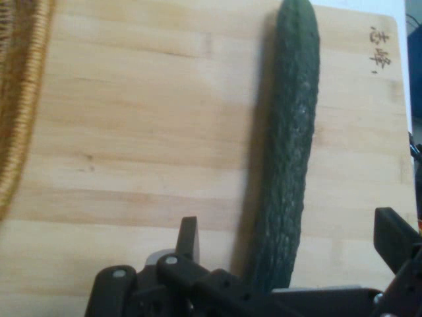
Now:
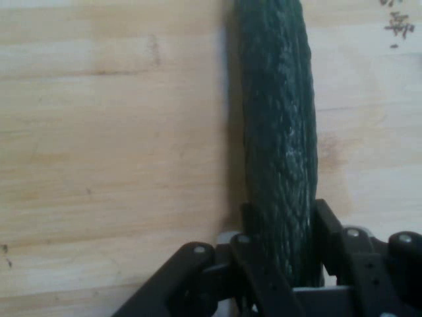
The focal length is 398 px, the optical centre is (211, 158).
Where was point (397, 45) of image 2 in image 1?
[376, 72]
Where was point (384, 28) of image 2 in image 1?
[370, 58]
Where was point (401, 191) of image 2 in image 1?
[362, 170]
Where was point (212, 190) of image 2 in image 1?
[234, 146]
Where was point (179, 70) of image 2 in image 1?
[224, 60]
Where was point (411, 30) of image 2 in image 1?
[388, 63]
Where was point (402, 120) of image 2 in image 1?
[371, 123]
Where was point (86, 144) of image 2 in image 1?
[153, 99]
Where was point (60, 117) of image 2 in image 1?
[138, 78]
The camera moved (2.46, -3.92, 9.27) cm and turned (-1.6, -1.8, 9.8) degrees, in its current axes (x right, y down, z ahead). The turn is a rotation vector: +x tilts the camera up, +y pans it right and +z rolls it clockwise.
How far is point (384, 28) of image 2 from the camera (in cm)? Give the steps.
Same point in image 1: (370, 58)
Lens distortion: small
With the camera's turn undone = (370, 58) rotated by (1.6, 1.8, -9.8) degrees = (365, 17)
Shift in x = 365 - 384 = -19 px
Pixels from centre = 365 - 211 = 154 px
Depth = (focal length * move right - pixels from centre * move ahead) / shift = (398 * 2.46 - 154 * 9.27) / (-19) = (979.08 - 1427.58) / (-19) = -448.5 / (-19) = 23.6 cm
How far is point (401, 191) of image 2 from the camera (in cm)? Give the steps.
Same point in image 1: (362, 170)
Lens distortion: small
With the camera's turn undone = (362, 170) rotated by (1.6, 1.8, -9.8) degrees = (375, 132)
Shift in y = 132 - 191 = -59 px
Pixels from centre = 132 - 158 = -26 px
Depth = (focal length * move down - pixels from centre * move ahead) / shift = (398 * (-3.92) - (-26) * 9.27) / (-59) = (-1560.16 - (-241.02)) / (-59) = -1319.14 / (-59) = 22.4 cm
